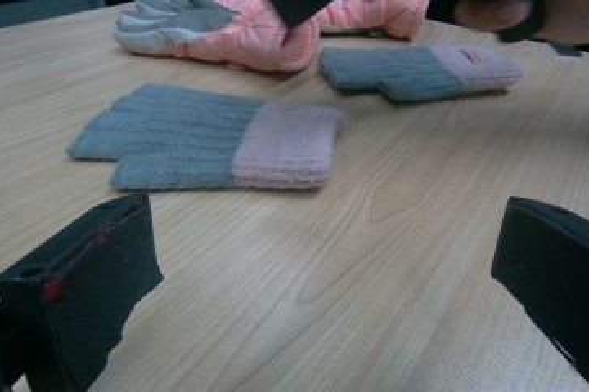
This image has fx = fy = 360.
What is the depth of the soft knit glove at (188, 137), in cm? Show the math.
Real size ≈ 15.5 cm
Opposite edges: (77, 137), (332, 137)
Size in the image = 332 − 77 = 255 px
Depth = focal length × real size ÷ size in the image = 360 × 15.5 ÷ 255 = 21.9 cm
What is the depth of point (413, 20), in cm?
36.4
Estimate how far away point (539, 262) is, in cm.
7.5
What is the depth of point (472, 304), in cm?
14.2
